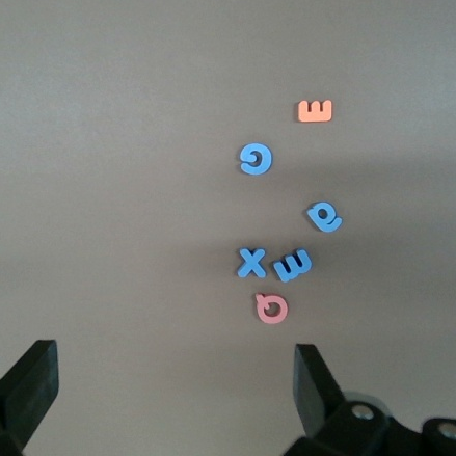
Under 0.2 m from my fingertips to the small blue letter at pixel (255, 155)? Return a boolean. False
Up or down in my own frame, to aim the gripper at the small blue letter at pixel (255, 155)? Up
